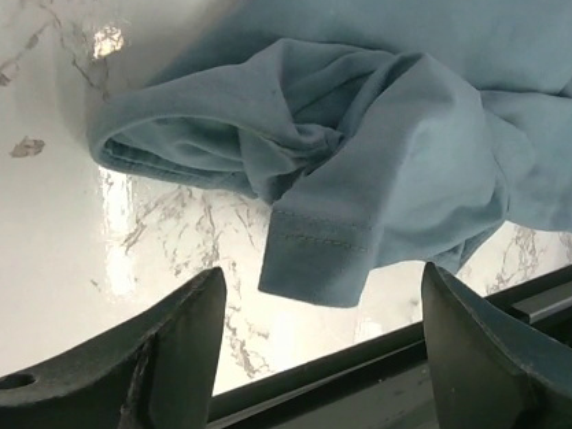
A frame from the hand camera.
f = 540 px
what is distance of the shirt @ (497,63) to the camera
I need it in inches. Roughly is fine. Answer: 11in
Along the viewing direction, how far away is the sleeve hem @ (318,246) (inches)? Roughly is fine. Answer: 6in
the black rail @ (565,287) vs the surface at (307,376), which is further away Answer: the black rail @ (565,287)
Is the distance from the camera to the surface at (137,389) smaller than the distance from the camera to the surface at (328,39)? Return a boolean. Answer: true
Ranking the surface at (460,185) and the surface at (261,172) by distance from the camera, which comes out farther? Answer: the surface at (460,185)
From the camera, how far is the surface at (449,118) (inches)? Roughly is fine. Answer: 8in
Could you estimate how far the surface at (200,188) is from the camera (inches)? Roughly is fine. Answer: 9in
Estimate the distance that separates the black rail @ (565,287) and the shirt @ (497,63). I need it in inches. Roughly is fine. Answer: 11in
